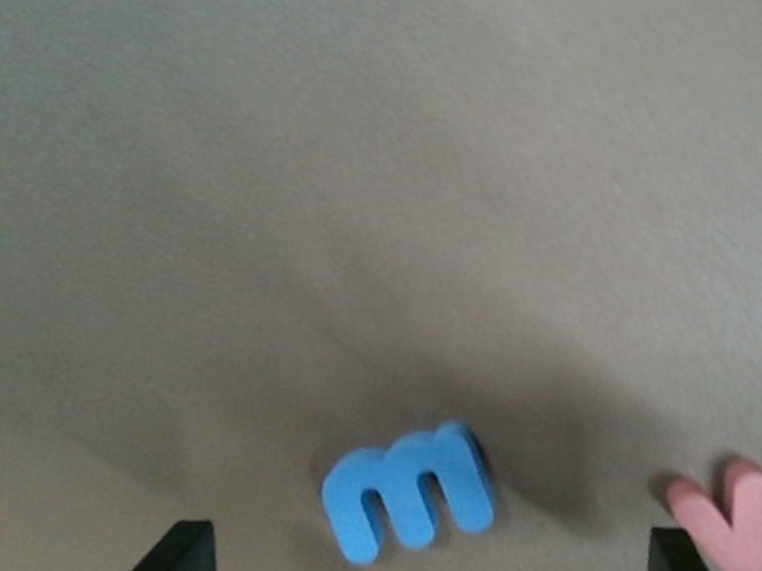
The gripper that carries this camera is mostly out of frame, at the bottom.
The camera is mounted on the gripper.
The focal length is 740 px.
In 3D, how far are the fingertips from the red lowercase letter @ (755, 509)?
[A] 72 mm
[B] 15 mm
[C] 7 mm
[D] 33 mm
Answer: [A] 72 mm
